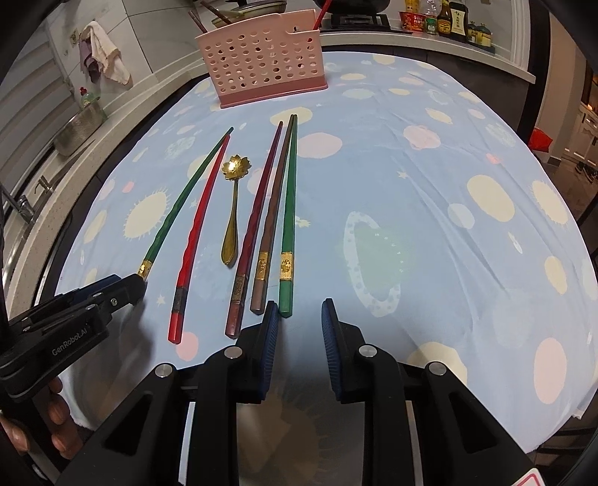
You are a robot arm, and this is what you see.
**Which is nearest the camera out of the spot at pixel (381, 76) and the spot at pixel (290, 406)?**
spot at pixel (290, 406)

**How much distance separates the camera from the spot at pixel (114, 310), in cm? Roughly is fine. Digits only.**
12

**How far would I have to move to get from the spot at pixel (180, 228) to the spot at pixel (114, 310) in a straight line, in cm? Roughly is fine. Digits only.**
9

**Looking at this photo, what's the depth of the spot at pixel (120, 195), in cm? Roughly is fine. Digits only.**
24

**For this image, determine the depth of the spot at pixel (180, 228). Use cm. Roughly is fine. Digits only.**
18

